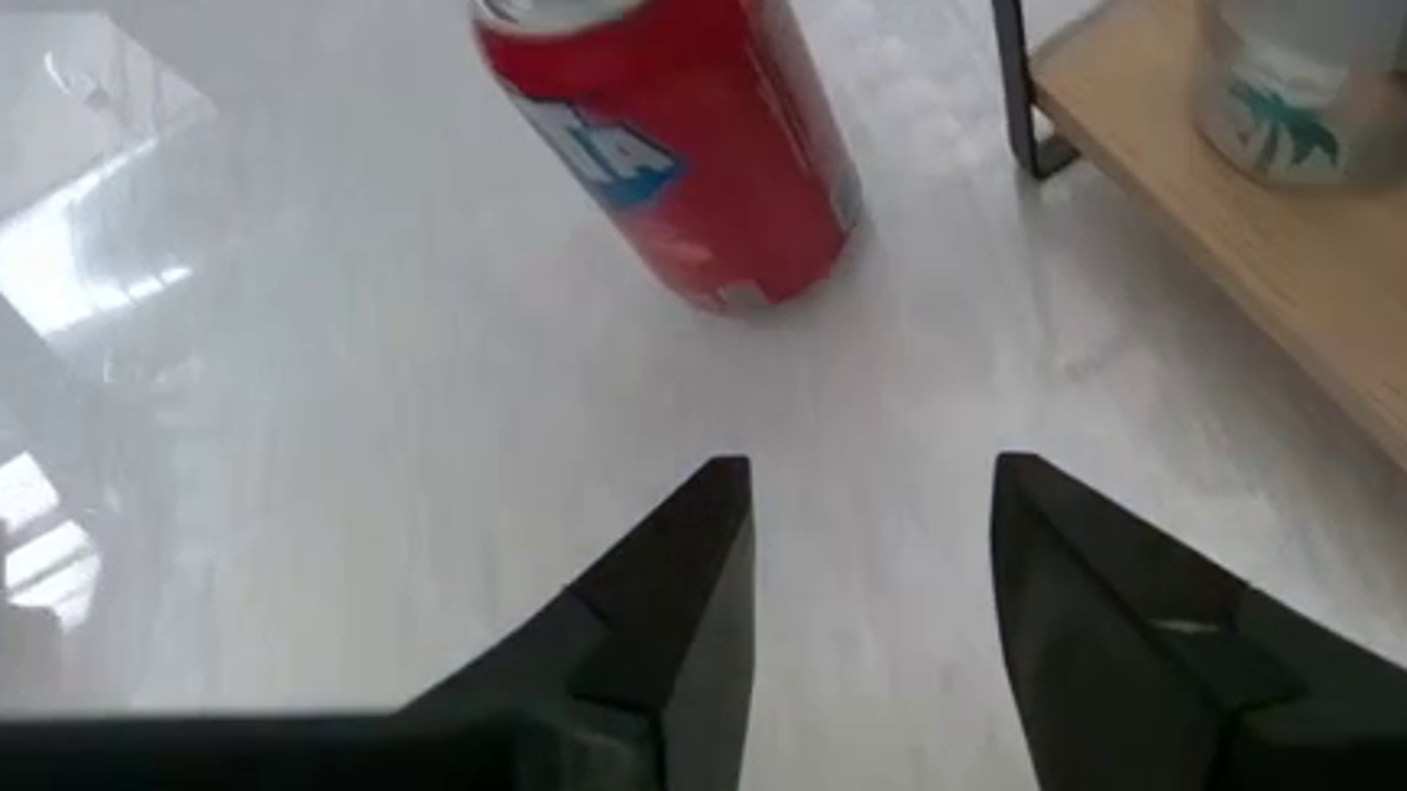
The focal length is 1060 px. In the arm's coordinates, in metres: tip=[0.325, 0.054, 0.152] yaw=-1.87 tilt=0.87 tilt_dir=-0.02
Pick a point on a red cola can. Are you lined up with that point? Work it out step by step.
Red cola can: at (637, 34)
Going straight down, the gripper lands at: (1029, 712)
Offset right in the picture ≈ -0.047 m
Offset up in the picture ≈ 0.109 m
Picture right, in the arm's axes = (cos(yaw), sin(yaw)) = (cos(-1.87), sin(-1.87)) = (-0.295, -0.956)
Picture up, in the arm's axes = (-sin(yaw), cos(yaw)) = (0.956, -0.295)
Move = offset right * picture right + offset up * picture up = -0.047 * (-0.295, -0.956) + 0.109 * (0.956, -0.295) = (0.118, 0.013) m
Goal = tip + move = (0.325, 0.054) + (0.118, 0.013) = (0.443, 0.067) m
Length of the move = sqrt(0.118^2 + 0.013^2) = 0.119 m
Lined up (within 0.02 m)? 0.119 >= 0.02, so no
